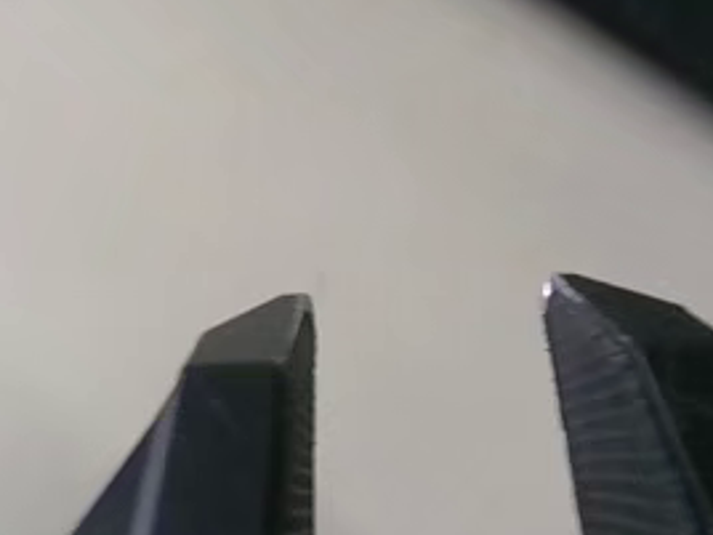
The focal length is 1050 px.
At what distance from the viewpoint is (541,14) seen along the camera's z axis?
0.230 metres

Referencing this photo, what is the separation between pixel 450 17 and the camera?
8.82 inches

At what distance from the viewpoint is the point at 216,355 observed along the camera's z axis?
7.8cm

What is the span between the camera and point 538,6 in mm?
231

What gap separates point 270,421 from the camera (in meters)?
0.070

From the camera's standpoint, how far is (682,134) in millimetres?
209

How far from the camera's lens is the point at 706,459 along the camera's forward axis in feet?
0.221

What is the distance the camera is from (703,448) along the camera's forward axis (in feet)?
0.223
